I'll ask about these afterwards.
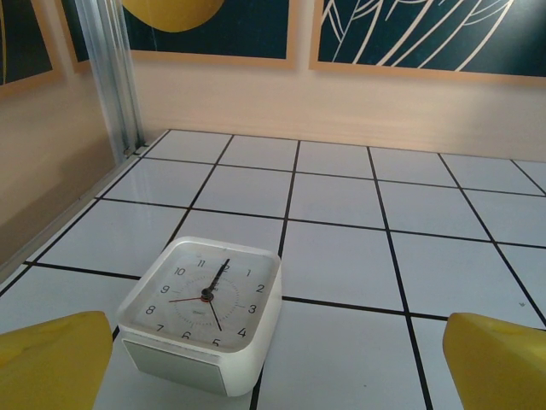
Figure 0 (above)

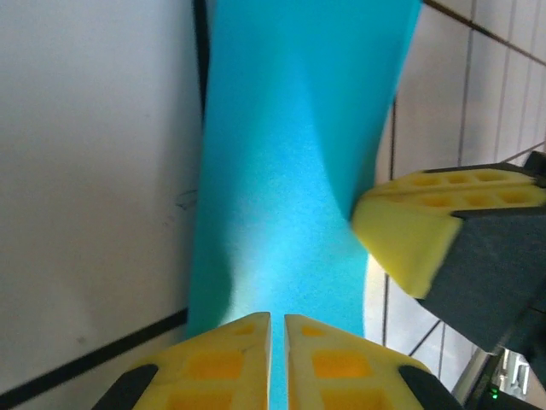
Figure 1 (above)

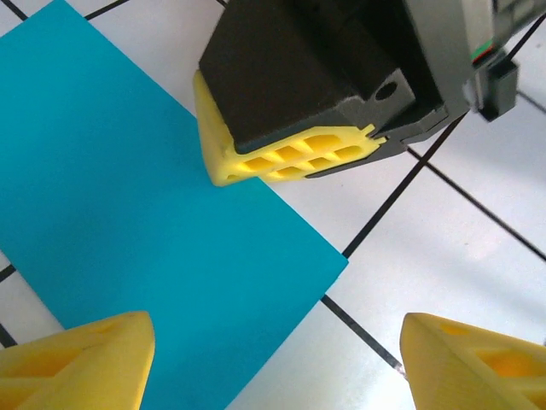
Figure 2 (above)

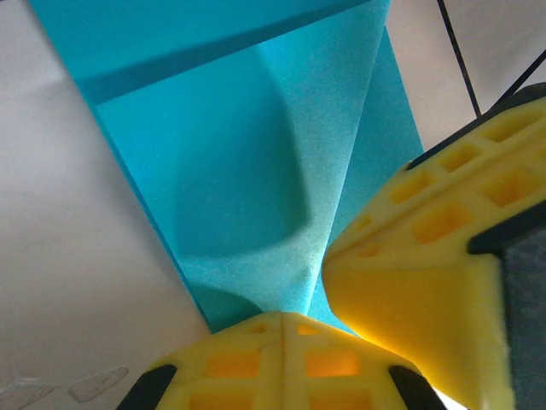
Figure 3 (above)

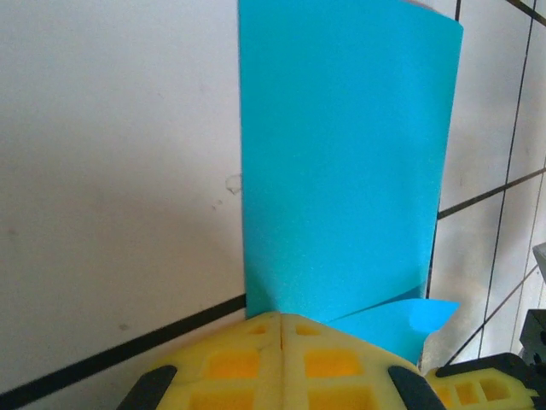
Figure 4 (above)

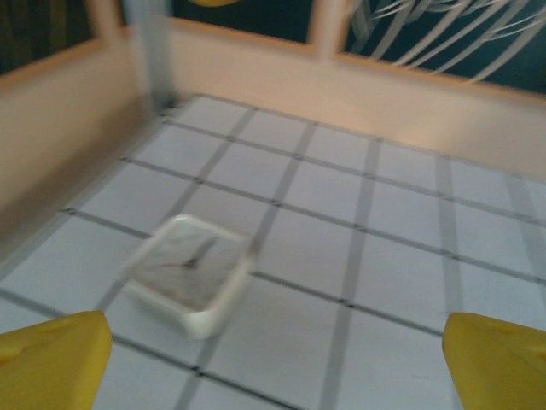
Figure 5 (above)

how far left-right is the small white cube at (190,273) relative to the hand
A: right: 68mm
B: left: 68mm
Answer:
B
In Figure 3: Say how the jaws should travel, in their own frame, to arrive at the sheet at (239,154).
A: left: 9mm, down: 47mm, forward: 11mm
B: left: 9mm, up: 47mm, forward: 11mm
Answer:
B
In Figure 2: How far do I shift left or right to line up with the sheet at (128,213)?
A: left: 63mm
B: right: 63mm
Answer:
A
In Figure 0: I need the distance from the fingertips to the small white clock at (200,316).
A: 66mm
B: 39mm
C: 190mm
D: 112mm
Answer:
D
